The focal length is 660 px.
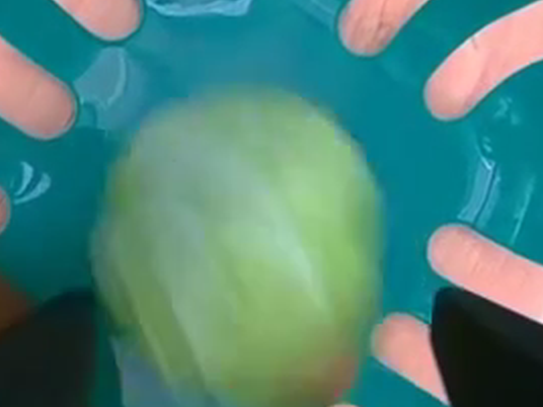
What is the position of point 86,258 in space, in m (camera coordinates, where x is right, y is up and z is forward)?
(-0.039, -0.012, 0.135)

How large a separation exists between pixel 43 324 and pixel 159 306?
1.8 centimetres

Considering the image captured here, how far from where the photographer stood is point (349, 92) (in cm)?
14.7

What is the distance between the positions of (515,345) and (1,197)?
9.7 cm

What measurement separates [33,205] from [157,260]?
4.7 centimetres

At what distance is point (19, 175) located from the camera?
0.129 metres

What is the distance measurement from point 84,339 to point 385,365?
0.278 ft

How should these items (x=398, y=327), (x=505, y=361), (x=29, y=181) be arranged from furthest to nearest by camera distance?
(x=398, y=327) → (x=29, y=181) → (x=505, y=361)

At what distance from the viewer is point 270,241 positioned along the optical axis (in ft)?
0.323

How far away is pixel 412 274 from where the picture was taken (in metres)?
0.157

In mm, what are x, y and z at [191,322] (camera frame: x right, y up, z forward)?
(-12, -18, 97)

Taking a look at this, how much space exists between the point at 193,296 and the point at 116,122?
0.052 m

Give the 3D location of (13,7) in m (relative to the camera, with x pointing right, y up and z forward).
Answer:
(-0.047, 0.035, 0.114)

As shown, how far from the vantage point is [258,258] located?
0.321 ft

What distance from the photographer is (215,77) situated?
0.456 ft

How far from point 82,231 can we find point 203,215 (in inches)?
1.86

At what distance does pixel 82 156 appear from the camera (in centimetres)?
13.4

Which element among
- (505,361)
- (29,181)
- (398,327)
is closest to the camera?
(505,361)

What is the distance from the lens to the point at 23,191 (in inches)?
5.13

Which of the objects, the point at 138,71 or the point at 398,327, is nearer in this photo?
the point at 138,71

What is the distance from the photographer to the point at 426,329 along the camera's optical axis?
159 millimetres
